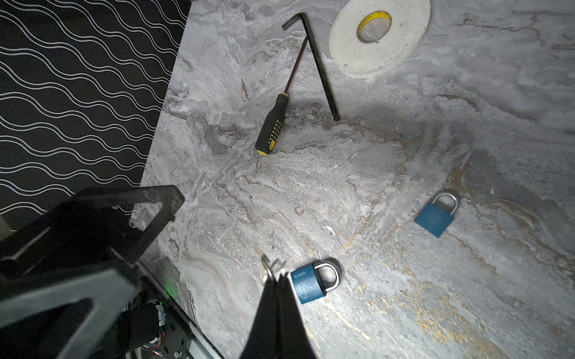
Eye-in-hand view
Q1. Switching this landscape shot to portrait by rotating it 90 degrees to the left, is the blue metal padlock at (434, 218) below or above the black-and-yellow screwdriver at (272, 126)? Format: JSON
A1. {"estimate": "above"}

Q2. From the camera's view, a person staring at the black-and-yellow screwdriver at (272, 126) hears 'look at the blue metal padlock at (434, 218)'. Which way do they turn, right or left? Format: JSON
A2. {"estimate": "right"}

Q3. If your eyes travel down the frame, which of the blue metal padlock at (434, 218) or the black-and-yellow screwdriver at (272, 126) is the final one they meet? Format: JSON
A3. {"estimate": "the blue metal padlock"}

